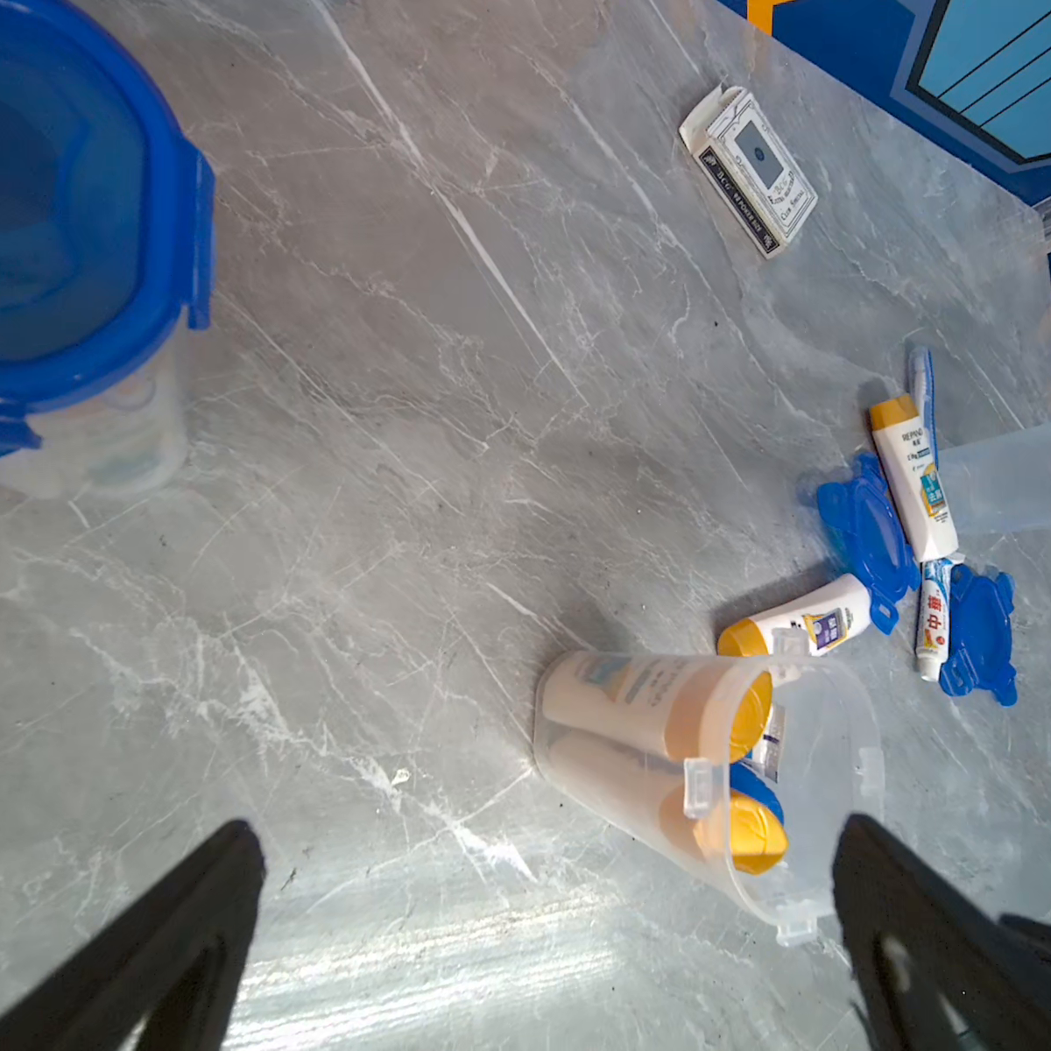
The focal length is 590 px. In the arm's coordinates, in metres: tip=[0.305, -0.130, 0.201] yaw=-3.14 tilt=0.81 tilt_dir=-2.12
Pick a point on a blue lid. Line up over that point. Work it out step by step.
Blue lid: pixel (859, 516)
Where the gripper would land: (345, 717)
Offset right in the picture ≈ 0.343 m
Offset up in the picture ≈ 0.111 m
Picture right, in the arm's axes = (cos(yaw), sin(yaw)) = (cos(-3.14), sin(-3.14)) = (-1.000, -0.002)
Picture up, in the arm's axes = (-sin(yaw), cos(yaw)) = (0.002, -1.000)
Move = offset right * picture right + offset up * picture up = 0.343 * (-1.000, -0.002) + 0.111 * (0.002, -1.000) = (-0.343, -0.112) m
Goal = tip + move = (0.305, -0.130) + (-0.343, -0.112) = (-0.038, -0.242) m
Length of the move = sqrt((-0.343)^2 + (-0.112)^2) = 0.361 m
Lined up before the move (within 0.02 m)? 0.361 >= 0.02, so no
